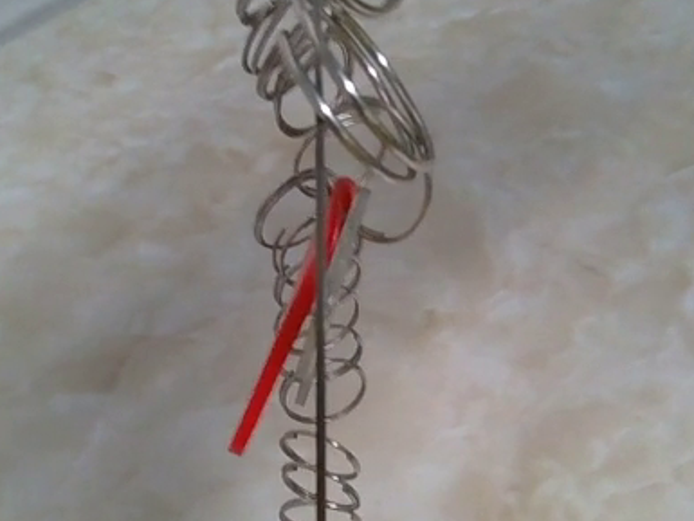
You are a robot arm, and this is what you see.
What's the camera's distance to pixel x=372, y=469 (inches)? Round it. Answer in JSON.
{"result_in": 11}
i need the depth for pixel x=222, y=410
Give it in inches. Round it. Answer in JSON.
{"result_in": 12}
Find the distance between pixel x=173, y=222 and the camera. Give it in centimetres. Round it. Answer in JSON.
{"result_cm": 36}
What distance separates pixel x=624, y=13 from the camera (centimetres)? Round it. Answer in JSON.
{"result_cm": 46}
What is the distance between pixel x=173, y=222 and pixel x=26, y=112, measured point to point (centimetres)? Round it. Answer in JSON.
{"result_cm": 14}
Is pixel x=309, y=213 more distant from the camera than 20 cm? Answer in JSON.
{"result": true}
